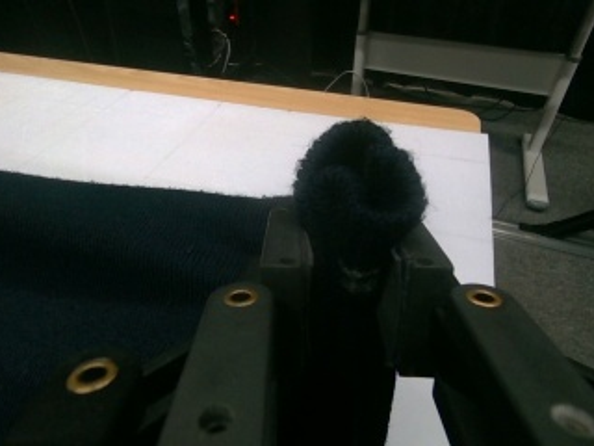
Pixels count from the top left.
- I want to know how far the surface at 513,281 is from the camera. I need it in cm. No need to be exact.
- Seen from the camera, the surface at 513,281 lies at a depth of 113 centimeters.
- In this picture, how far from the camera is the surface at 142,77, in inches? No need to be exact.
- The surface at 142,77 is at a depth of 22 inches.
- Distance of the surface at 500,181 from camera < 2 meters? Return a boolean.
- true
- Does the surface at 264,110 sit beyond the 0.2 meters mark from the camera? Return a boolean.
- true
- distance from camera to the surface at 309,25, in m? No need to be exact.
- The z-distance from the camera to the surface at 309,25 is 1.59 meters.
